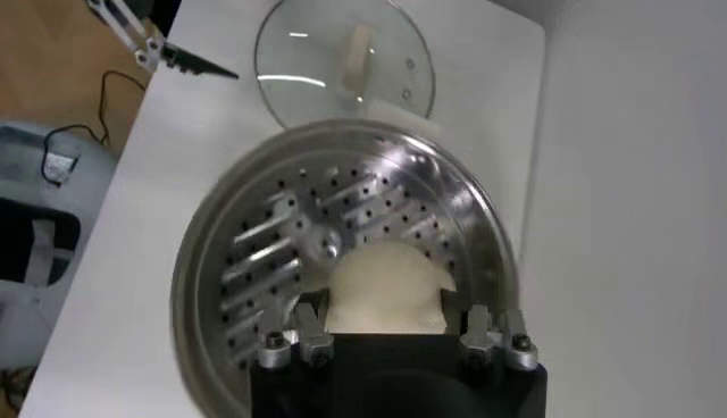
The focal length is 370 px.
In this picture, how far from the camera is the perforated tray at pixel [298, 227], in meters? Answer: 0.37
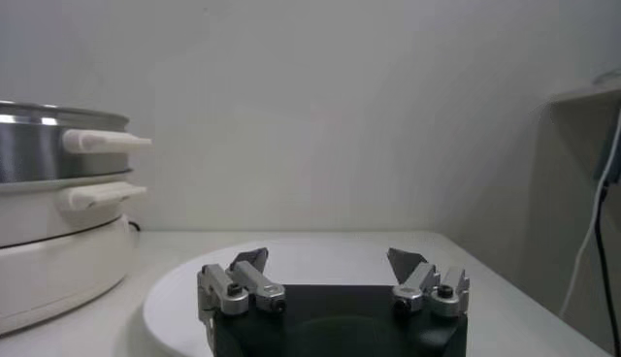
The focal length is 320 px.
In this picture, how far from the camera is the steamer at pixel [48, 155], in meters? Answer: 0.31
